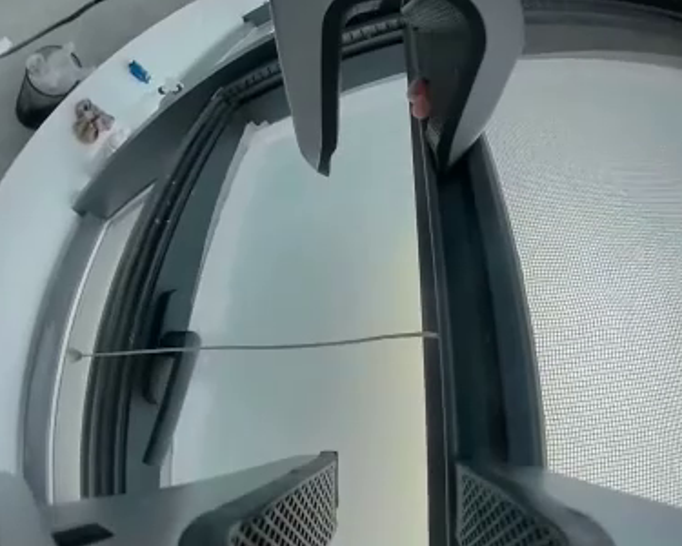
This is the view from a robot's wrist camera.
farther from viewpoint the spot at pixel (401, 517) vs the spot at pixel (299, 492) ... spot at pixel (401, 517)
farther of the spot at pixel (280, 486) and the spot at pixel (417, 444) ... spot at pixel (417, 444)
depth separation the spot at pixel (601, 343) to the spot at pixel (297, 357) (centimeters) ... 9.0
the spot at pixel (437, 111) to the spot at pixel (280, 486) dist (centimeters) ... 17.8
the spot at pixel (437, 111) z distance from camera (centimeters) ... 13.4
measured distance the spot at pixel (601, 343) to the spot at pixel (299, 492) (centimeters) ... 19.4
